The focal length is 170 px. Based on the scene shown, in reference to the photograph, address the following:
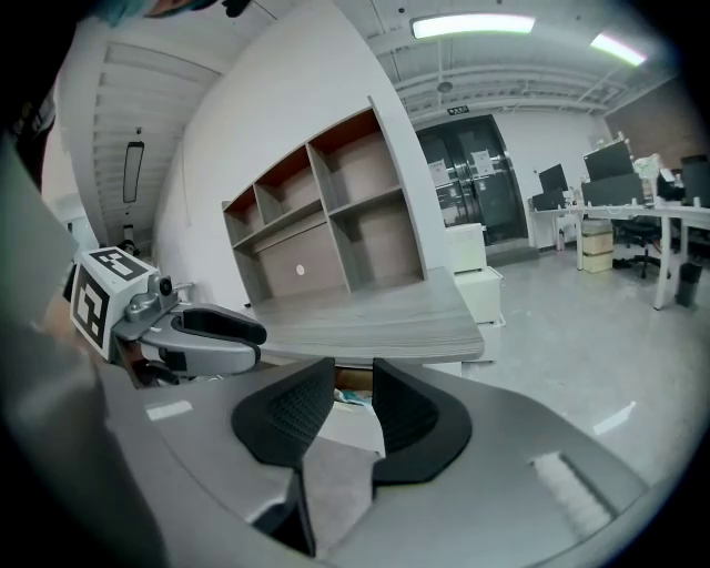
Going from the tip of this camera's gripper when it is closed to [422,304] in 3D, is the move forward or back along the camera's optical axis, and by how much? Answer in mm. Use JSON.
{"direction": "forward", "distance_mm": 208}

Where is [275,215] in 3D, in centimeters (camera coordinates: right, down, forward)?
(-36.8, -28.0, 68.7)

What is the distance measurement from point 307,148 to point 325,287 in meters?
0.57

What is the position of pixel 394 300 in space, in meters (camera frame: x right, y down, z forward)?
(0.089, 0.053, 0.384)

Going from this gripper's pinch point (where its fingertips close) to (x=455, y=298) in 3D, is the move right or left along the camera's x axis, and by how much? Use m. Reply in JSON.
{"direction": "right", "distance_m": 0.196}

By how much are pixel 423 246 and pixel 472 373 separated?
0.81 metres

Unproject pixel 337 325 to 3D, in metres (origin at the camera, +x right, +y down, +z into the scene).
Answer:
(-0.039, 0.100, 0.335)

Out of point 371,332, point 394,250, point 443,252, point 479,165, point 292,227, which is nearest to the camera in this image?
point 371,332

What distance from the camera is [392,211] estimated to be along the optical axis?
1.825 ft

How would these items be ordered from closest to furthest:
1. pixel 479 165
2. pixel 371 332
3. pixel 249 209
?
pixel 371 332
pixel 249 209
pixel 479 165

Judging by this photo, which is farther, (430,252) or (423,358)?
(430,252)

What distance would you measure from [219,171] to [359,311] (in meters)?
1.36

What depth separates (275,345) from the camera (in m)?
0.31

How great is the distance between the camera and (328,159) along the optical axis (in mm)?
575

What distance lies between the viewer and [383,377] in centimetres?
9.1

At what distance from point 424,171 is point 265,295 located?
0.97m

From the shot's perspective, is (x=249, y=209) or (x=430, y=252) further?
(x=249, y=209)

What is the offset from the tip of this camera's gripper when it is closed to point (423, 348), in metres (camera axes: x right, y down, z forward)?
(0.091, 0.037, 0.085)

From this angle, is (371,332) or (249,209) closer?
(371,332)

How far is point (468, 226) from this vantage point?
2.627 ft

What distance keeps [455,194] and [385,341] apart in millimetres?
3291

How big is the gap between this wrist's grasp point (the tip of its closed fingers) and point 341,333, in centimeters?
19.8

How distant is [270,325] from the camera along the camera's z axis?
0.45 meters

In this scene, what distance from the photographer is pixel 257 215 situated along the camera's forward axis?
79.5cm

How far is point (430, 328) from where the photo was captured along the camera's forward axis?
22.8 centimetres

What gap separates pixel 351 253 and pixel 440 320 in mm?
442

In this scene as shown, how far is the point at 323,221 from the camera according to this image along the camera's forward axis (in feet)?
2.16
